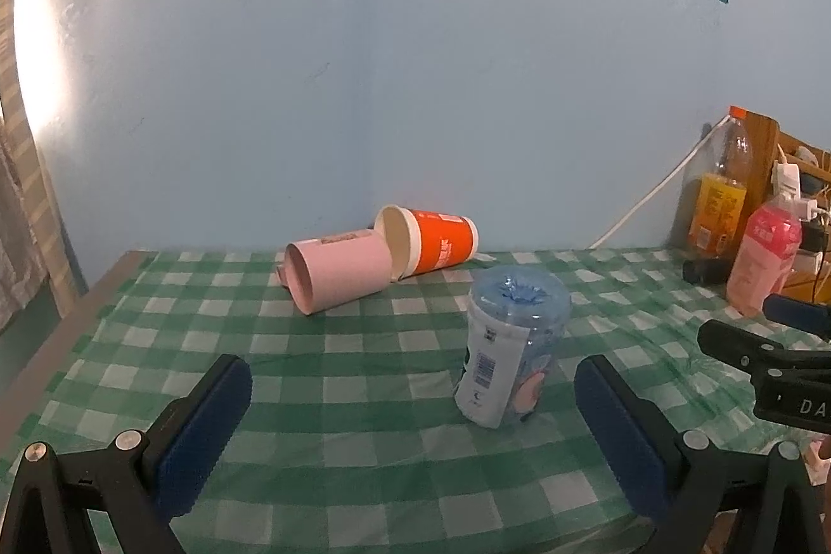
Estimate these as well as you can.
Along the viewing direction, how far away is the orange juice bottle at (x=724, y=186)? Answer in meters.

0.465 meters.

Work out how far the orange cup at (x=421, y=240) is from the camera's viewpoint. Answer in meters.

0.433 meters.

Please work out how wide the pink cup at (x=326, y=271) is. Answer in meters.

0.068 meters.

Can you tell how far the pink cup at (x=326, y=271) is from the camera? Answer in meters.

0.365 meters.

